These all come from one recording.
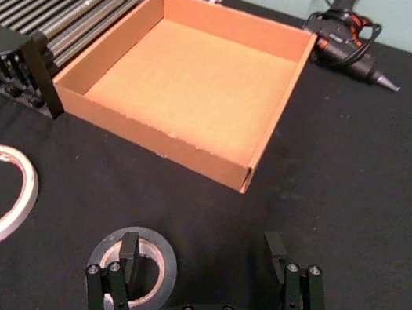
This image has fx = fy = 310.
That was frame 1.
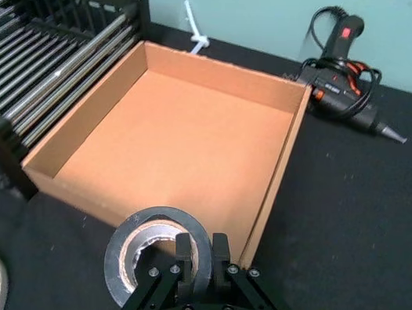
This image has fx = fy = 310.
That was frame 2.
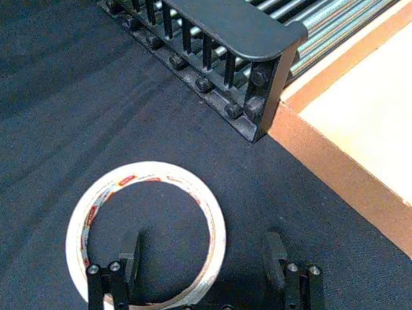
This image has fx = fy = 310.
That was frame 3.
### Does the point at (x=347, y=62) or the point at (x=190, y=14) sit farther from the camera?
the point at (x=347, y=62)

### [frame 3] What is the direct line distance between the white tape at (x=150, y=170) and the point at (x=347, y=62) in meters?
0.162m

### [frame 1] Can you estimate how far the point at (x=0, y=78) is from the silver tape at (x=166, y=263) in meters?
0.255m

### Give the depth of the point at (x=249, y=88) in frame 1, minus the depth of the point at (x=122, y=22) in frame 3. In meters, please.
0.062m

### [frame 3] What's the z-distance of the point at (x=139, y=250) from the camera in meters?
0.174m

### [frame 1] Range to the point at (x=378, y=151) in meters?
0.300m

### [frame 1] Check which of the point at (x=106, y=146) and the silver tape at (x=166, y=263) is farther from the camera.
the point at (x=106, y=146)

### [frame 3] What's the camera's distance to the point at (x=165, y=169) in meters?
0.198m

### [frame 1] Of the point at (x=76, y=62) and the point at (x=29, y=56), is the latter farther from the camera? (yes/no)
no

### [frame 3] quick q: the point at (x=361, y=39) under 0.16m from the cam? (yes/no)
no

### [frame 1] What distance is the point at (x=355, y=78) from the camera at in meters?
0.359m

